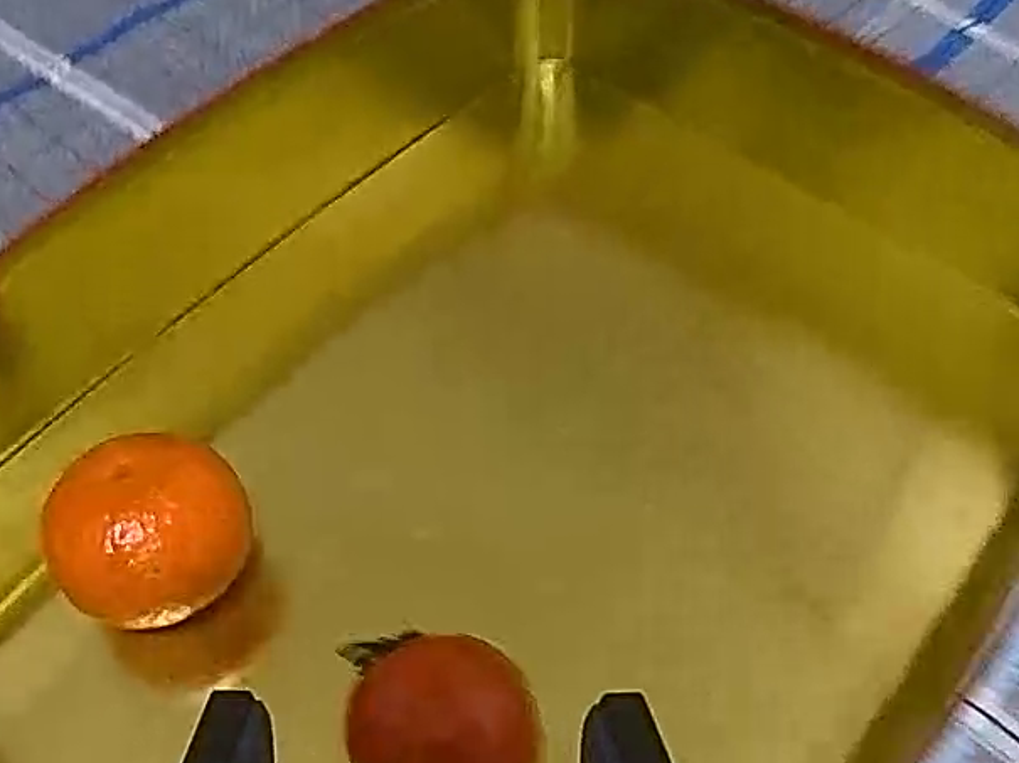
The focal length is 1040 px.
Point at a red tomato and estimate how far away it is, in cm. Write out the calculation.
Pixel: (443, 738)
Edge pixels: (344, 745), (541, 745)
Apparent size = 541 - 344 = 197 px
Actual size ~ 3.1 cm
Depth = focal length * actual size / apparent size = 1040 * 3.1 / 197 = 16.4 cm
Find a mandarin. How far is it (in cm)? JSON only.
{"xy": [147, 528], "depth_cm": 17.1}
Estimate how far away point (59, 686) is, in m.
0.187
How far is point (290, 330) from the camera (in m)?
0.230
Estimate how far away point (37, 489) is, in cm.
21.1
